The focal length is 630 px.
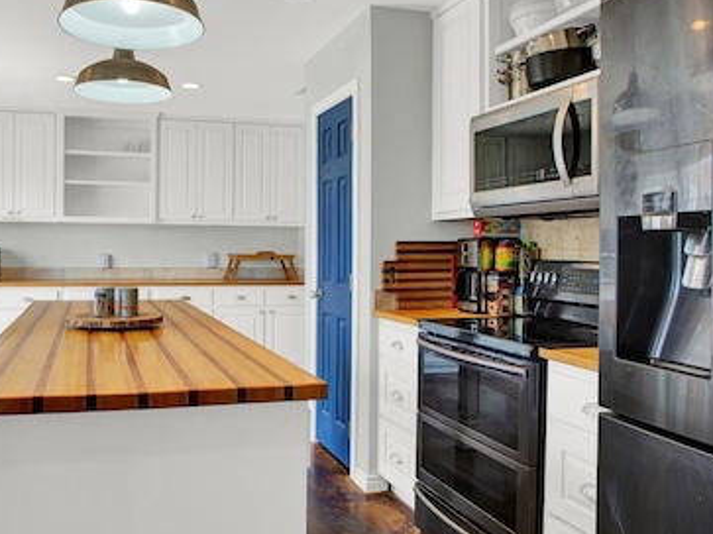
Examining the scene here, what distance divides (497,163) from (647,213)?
1174mm

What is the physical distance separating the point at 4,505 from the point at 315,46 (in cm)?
304

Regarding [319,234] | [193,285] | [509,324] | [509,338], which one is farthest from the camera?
[193,285]

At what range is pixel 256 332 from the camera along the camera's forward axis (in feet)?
16.9

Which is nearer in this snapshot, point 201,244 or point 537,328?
point 537,328

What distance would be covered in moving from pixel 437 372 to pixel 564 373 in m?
0.65

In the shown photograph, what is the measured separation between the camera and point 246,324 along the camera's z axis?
16.8 ft

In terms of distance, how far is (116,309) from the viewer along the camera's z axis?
7.52 ft

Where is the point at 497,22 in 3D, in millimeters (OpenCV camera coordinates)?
(596, -1063, 2860)

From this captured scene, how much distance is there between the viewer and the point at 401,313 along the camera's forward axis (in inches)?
120

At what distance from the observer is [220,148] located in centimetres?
544

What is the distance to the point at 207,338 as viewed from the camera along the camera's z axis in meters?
1.97

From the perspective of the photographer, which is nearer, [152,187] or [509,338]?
[509,338]

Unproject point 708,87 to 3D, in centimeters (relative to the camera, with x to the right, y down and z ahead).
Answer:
(71, -37, 143)

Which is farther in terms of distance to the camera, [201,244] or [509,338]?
[201,244]

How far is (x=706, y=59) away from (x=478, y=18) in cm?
162

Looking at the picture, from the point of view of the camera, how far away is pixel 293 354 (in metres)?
5.32

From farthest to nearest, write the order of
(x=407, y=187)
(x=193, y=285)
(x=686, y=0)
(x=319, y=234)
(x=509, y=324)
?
(x=193, y=285), (x=319, y=234), (x=407, y=187), (x=509, y=324), (x=686, y=0)

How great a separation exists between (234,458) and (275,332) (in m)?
3.87

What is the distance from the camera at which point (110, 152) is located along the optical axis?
206 inches

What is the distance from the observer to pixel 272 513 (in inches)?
55.4

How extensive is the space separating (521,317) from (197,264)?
11.9 ft

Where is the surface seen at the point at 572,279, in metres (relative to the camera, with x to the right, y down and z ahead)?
(0.84, 0.05, 2.69)
